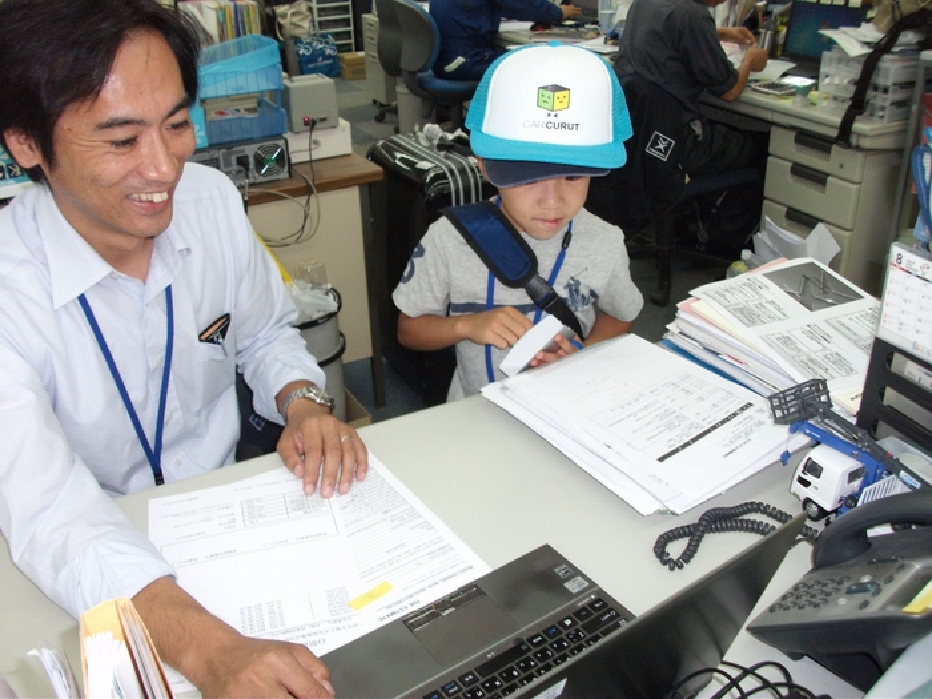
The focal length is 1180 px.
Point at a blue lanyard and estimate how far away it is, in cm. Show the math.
Position in the image: (123, 389)
Edge pixels: (83, 296), (160, 485)
Size in the image = √((160 - 83)² + (485 - 296)²) = 204 px
Physical size ≈ 20.6 cm
Depth = focal length · physical size / size in the image = 1180 · 20.6 / 204 = 119.2 cm
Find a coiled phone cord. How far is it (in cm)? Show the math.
Position in the image: (722, 525)
Edge pixels: (654, 546), (790, 514)
Size in the image = √((790 - 654)² + (546 - 514)²) = 140 px
Physical size ≈ 11.9 cm
Depth = focal length · physical size / size in the image = 1180 · 11.9 / 140 = 100.3 cm
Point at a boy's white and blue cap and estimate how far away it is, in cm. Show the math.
Position in the image: (549, 116)
Edge pixels: (466, 125), (626, 107)
Size in the image = √((626 - 466)² + (125 - 107)²) = 161 px
Physical size ≈ 16.6 cm
Depth = focal length · physical size / size in the image = 1180 · 16.6 / 161 = 121.7 cm
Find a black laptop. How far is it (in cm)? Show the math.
Position in the image: (555, 634)
Edge pixels: (332, 670), (755, 602)
Size in the image = √((755 - 332)² + (670 - 602)²) = 428 px
Physical size ≈ 31.5 cm
Depth = focal length · physical size / size in the image = 1180 · 31.5 / 428 = 86.8 cm
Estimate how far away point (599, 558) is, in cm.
97.9
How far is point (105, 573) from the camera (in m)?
0.923
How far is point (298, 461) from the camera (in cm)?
107.9
